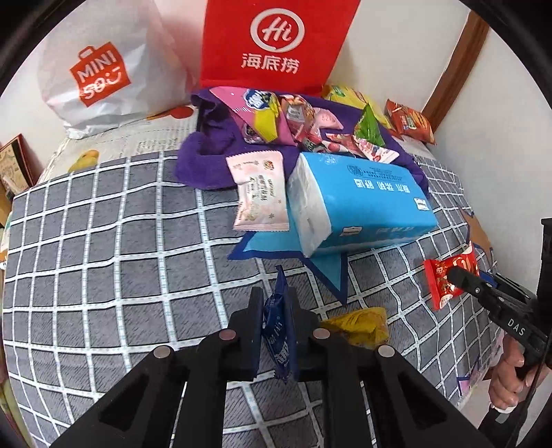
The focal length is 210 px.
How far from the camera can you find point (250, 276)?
172 mm

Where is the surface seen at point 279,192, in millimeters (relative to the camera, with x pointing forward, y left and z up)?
(189, -7, 42)

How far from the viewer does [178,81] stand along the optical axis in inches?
9.92

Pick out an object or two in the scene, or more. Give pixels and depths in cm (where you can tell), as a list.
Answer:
- dark blue snack packet (278,339)
- bed (104,262): 14.6 cm

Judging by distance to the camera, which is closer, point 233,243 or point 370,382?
point 370,382

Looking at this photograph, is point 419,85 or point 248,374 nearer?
point 248,374

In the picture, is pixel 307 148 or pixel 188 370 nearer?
pixel 188 370

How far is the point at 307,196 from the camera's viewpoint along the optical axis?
0.18 metres

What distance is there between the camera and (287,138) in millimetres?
257

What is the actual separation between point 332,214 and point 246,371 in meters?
0.12

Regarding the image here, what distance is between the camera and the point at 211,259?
172mm

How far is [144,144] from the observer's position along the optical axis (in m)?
0.23

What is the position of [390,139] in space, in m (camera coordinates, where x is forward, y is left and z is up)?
(0.312, -0.216, 0.182)

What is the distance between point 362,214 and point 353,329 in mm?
88

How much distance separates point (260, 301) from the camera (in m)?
0.10

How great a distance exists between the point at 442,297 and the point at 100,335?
31.6 centimetres

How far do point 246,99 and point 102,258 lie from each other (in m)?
0.23

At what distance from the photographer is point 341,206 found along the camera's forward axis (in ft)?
0.51
